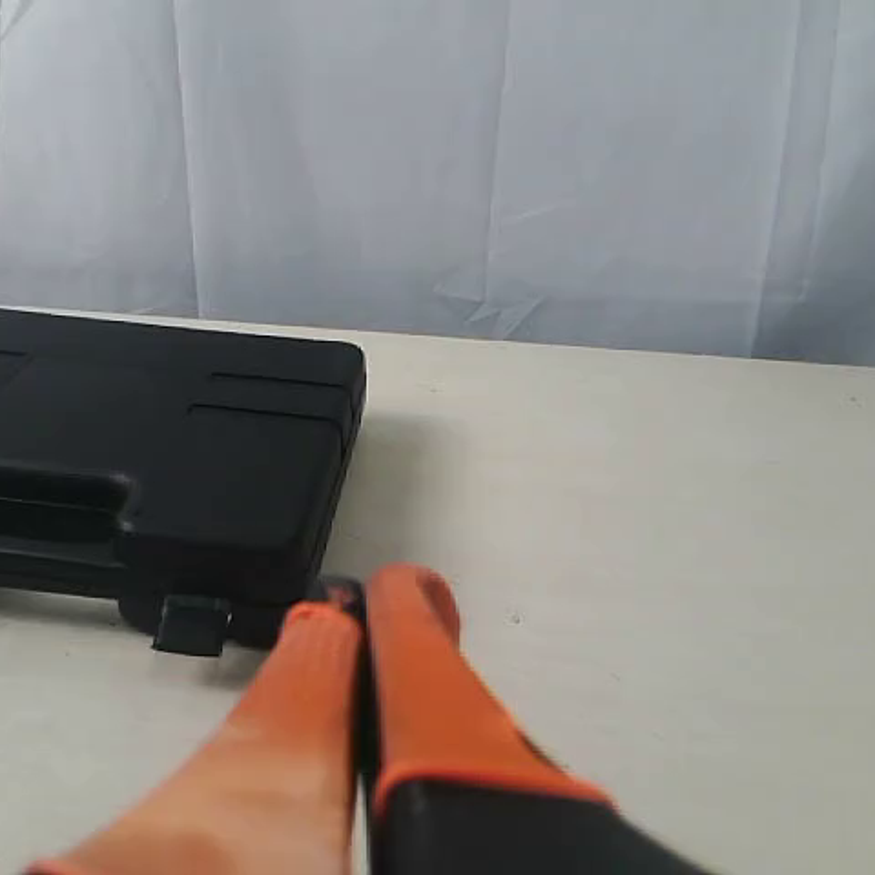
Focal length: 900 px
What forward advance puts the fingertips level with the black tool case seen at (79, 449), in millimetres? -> 268 mm
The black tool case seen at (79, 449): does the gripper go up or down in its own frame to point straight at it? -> Down
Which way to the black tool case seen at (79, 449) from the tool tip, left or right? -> Left
